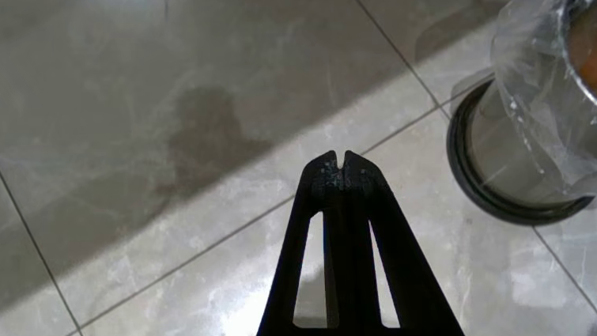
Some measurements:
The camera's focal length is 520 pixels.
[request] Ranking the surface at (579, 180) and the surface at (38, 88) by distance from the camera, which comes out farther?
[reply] the surface at (38, 88)
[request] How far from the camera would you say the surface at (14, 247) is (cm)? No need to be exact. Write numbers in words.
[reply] seventy-two centimetres
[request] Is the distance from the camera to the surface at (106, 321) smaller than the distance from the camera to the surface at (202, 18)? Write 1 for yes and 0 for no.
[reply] 1
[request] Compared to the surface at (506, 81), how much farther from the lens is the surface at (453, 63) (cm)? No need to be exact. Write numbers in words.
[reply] twenty-eight centimetres
